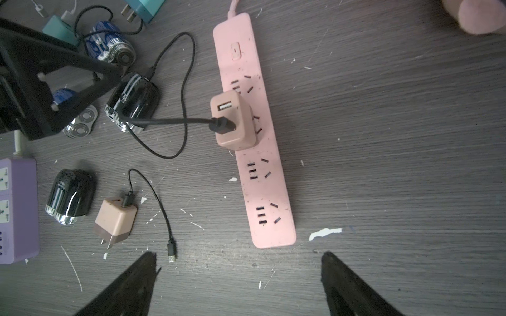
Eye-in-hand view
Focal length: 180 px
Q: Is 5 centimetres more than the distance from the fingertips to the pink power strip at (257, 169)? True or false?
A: False.
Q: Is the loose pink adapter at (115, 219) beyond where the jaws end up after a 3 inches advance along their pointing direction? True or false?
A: True.
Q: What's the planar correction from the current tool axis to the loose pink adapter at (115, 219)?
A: 17.0 centimetres to the left, then 8.1 centimetres down.
